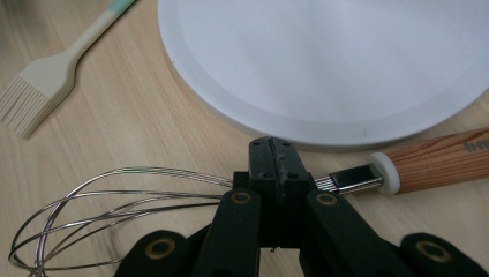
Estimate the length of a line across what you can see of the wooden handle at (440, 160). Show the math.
Actual size ≈ 2.0 cm
Opposite edges: (436, 138), (445, 185)
Apparent size = √((445 - 436)² + (185 - 138)²) = 48 px
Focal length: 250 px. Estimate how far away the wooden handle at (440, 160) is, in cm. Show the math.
Depth = focal length × actual size / apparent size = 250 × 2.0 / 48 = 10.4 cm
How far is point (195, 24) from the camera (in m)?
0.151
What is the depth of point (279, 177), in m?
0.077
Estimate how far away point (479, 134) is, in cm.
10.7
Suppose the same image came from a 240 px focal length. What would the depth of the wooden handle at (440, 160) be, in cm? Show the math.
Depth = focal length × actual size / apparent size = 240 × 2.0 / 48 = 10.0 cm
